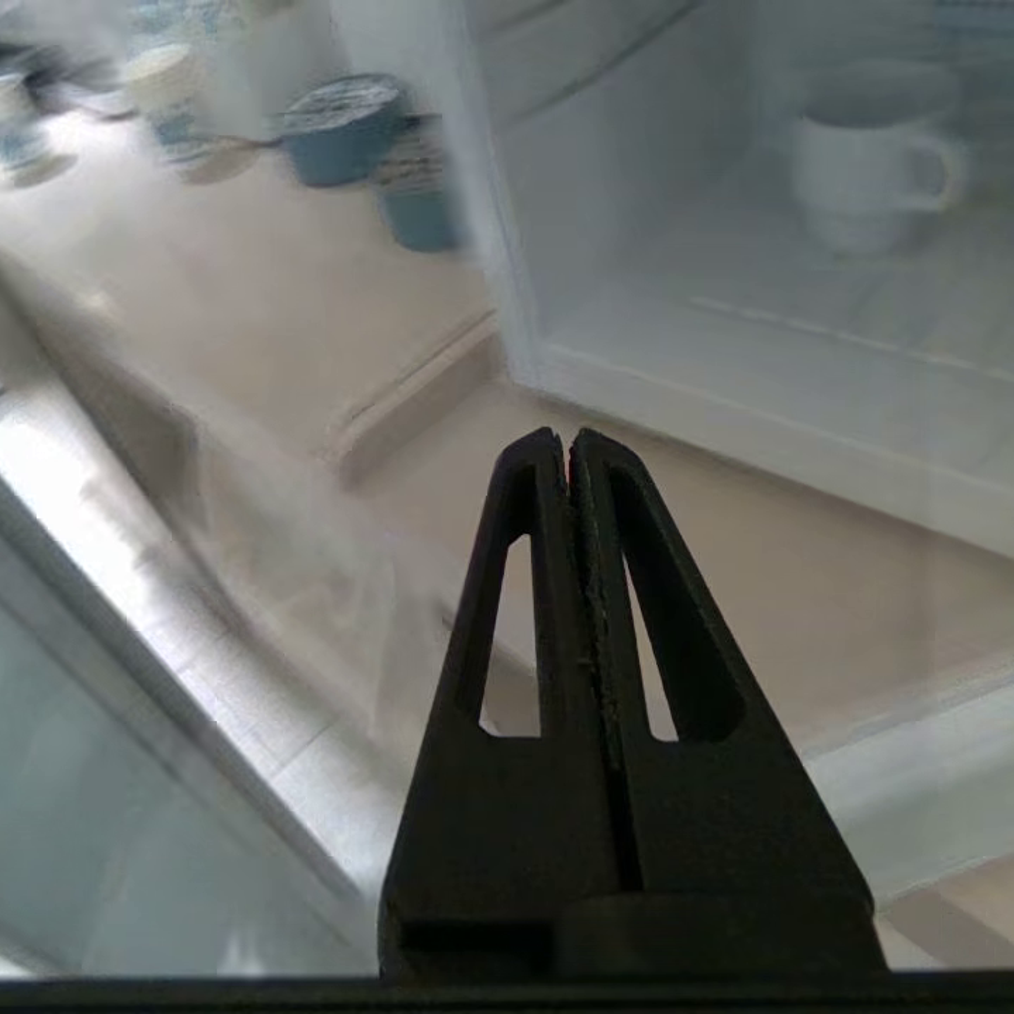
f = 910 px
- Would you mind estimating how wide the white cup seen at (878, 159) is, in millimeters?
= 80
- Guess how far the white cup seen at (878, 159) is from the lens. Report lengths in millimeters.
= 428
